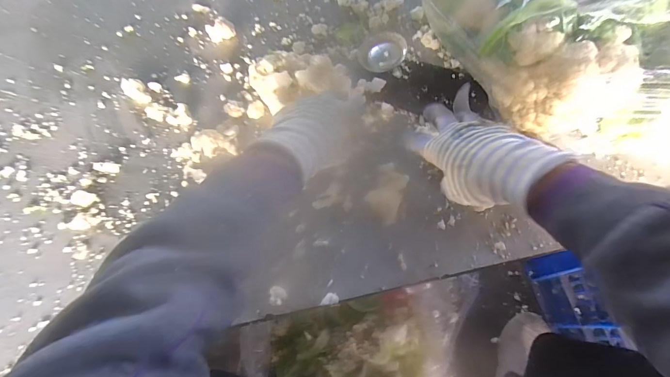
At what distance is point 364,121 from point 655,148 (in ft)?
1.083

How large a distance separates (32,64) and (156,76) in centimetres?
19.3

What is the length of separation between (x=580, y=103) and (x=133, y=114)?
1.707ft

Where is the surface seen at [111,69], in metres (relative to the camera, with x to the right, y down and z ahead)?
(-0.317, -0.169, 0.480)

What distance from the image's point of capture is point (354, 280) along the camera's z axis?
1.164 ft

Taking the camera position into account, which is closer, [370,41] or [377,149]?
[377,149]

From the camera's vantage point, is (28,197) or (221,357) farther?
(221,357)

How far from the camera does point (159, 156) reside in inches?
16.63

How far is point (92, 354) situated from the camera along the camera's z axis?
0.153 m

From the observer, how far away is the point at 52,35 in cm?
52.0

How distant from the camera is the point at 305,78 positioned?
39.9 cm

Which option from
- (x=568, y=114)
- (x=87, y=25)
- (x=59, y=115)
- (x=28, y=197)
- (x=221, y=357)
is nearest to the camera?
(x=568, y=114)

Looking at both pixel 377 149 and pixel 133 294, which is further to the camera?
pixel 377 149

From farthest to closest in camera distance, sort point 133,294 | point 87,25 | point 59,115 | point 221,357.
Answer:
point 221,357, point 87,25, point 59,115, point 133,294

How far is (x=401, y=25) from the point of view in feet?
1.613

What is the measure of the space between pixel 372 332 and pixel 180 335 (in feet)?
1.529

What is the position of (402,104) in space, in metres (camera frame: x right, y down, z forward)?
(0.086, -0.107, 0.430)

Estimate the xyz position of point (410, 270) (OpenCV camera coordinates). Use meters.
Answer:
(0.079, 0.086, 0.355)

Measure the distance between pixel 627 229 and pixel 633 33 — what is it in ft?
0.797

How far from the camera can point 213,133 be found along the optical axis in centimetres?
40.9

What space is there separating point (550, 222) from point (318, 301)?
0.222m

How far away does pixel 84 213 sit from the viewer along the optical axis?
392 millimetres

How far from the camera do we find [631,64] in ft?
0.988
